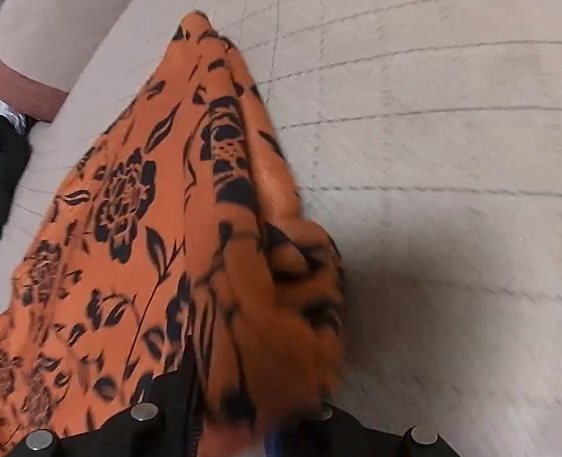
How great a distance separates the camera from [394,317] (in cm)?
11.9

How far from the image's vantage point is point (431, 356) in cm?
10.6

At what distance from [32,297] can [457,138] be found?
14.85 inches

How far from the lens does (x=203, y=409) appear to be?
0.268 feet

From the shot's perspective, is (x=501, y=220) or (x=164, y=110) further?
(x=164, y=110)

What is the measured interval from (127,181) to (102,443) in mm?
182

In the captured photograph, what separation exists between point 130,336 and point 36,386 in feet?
0.543

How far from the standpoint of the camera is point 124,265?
18.6 centimetres

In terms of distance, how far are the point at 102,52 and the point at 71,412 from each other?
491 mm

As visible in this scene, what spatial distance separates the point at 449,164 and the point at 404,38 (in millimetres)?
67

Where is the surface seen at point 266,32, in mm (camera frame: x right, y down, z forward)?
(-5, -126, 198)

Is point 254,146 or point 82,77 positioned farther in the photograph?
point 82,77

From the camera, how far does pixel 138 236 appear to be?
0.183m

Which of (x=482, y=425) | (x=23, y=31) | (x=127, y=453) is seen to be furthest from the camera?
(x=23, y=31)

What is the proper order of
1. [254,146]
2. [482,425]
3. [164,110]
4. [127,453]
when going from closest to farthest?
1. [127,453]
2. [482,425]
3. [254,146]
4. [164,110]

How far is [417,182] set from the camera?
12.4 cm

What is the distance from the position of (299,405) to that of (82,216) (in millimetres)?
244

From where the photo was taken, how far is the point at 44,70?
454 millimetres

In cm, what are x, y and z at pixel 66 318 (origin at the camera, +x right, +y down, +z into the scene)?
(-15.8, 6.7, 21.7)

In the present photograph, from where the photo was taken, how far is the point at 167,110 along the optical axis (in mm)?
197

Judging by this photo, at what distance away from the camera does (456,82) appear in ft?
0.394

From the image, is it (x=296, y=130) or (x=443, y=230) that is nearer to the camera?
(x=443, y=230)

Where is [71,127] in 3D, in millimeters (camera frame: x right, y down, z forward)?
(-289, -149, 410)
